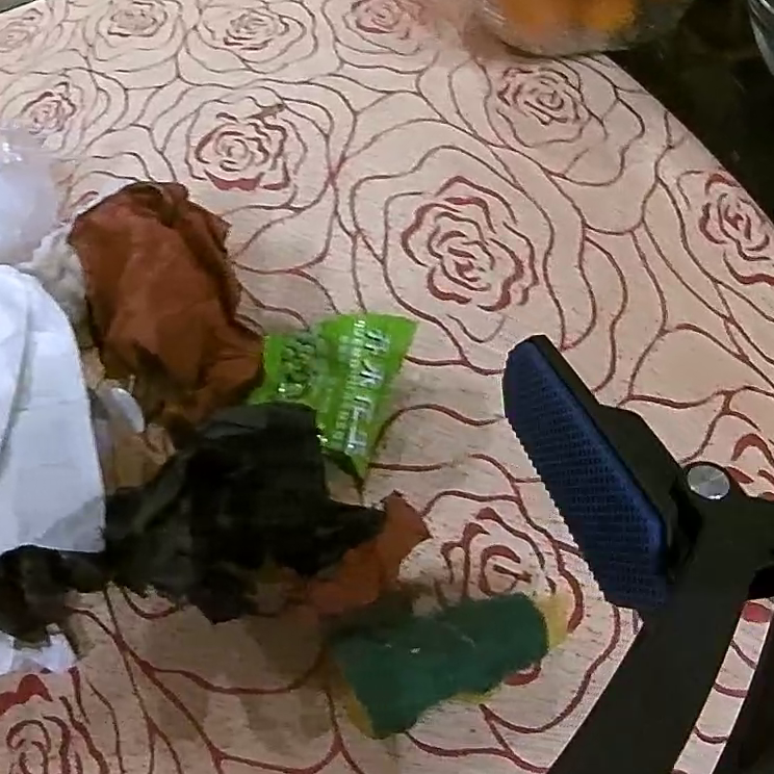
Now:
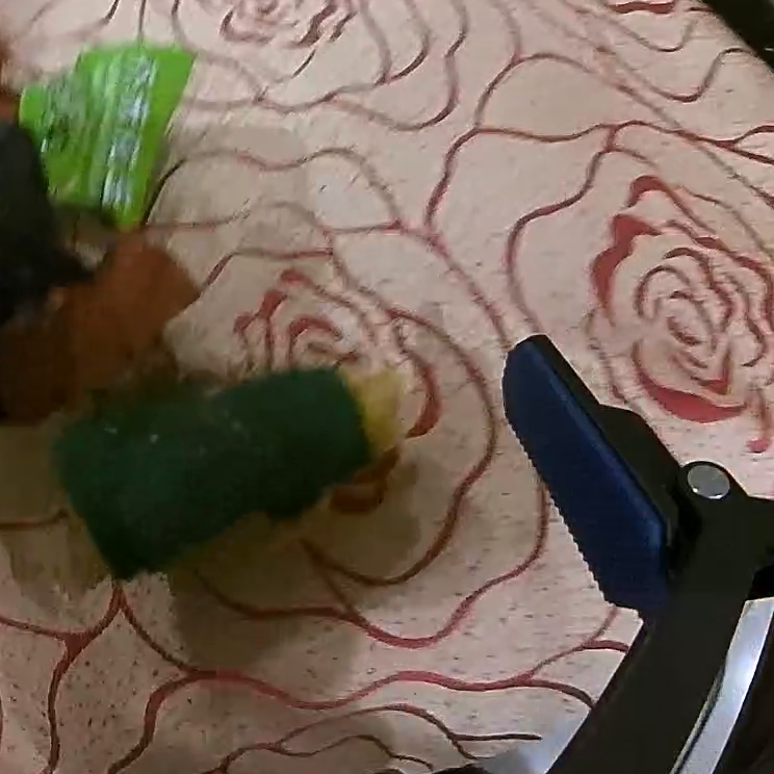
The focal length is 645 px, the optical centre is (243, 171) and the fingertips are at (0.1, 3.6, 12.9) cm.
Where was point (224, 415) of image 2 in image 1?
[453, 630]
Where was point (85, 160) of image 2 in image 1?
[330, 413]
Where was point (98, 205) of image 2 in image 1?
[340, 454]
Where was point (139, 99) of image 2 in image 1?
[376, 367]
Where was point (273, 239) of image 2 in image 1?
[473, 484]
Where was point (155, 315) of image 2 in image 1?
[401, 554]
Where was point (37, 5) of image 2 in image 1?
[252, 228]
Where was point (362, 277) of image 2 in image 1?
[538, 517]
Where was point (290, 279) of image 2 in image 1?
[485, 516]
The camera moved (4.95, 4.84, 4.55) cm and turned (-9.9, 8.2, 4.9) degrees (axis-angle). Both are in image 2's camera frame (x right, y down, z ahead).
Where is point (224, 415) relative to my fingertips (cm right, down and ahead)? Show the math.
Same point in image 1: (453, 630)
Lens distortion: too large to triangulate
Depth ≈ 11.3 cm
Right of the camera ≈ -0.4 cm
Down from the camera ≈ 4.5 cm
From the fingertips = (right, down, depth) − fingertips = (-0.4, 4.5, 11.3) − (0.1, 3.6, 12.9) = (-0.5, 0.9, -1.6) cm
Between the fingers? yes
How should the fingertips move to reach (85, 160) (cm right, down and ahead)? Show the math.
Same point in image 1: (330, 413)
Lens distortion: small
Without the rotation = (330, 413) rotated by (9.9, -8.2, -4.9) degrees = (250, 287)
Shift in x = 250 − 85 = 165 px
Pixels from centre = 250 − 243 = 7 px
Depth = (focal length × move right − pixels from centre × move ahead) / shift = (645 × 4.95 − 7 × 4.55) / 165 = (3192.75 − 31.85) / 165 = 3160.9 / 165 = 19.2 cm
Right of the camera = (x − centre x) × depth / focal length = (85 − 243) × 19.2 / 645 = -4.7 cm
Down from the camera = (y − centre y) × depth / focal length = (160 − 171) × 19.2 / 645 = -0.3 cm
From the fingertips = (right, down, depth) − fingertips = (-4.7, -0.3, 19.2) − (0.1, 3.6, 12.9) = (-4.8, -3.9, 6.3) cm
Between the fingers? no
